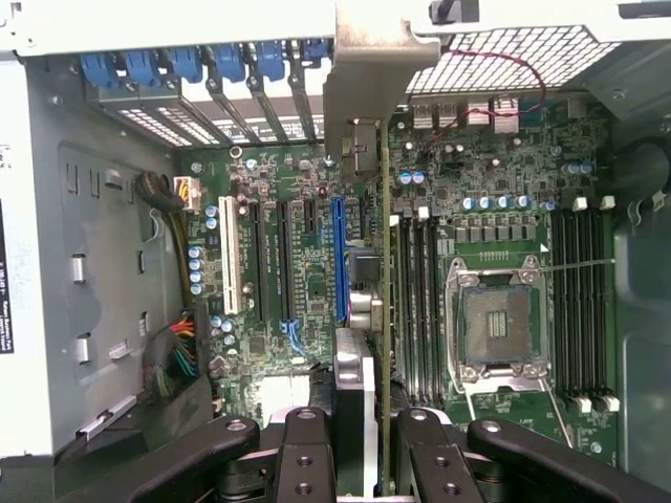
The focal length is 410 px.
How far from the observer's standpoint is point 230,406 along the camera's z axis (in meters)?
0.316

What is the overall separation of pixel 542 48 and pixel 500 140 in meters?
0.115

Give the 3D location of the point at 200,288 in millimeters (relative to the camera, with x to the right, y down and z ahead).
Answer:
(-99, 24, 306)

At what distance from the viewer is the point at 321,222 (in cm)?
31.2

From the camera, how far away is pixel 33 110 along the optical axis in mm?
169

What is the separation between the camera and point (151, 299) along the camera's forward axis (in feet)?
0.878

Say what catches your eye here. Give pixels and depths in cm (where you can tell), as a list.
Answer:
- card [385, 263]
- motherboard [305, 304]: 31.3 cm

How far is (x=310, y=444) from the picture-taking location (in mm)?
91

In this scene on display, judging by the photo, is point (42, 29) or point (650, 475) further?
point (650, 475)

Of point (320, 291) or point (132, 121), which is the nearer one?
point (132, 121)

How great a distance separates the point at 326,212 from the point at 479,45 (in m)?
0.158

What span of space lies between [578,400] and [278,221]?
10.10 inches

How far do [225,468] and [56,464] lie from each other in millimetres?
128

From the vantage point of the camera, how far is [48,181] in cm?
17.7

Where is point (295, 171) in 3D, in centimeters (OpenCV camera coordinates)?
(-3.0, -6.4, 31.1)

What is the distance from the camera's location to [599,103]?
11.32 inches

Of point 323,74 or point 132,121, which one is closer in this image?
point 323,74

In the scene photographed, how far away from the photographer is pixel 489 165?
30.4 cm
